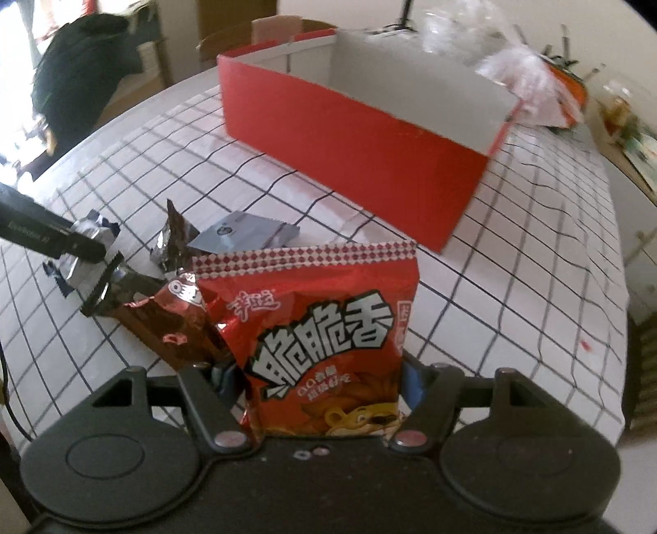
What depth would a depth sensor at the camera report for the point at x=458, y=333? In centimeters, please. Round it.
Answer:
around 22 cm
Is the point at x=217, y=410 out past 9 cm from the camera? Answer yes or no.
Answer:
no
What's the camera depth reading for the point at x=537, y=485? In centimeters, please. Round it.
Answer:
around 4 cm
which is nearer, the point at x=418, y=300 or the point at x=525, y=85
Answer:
the point at x=418, y=300
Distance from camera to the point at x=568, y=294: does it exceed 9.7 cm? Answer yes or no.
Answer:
yes
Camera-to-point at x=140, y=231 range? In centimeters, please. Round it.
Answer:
around 25 cm
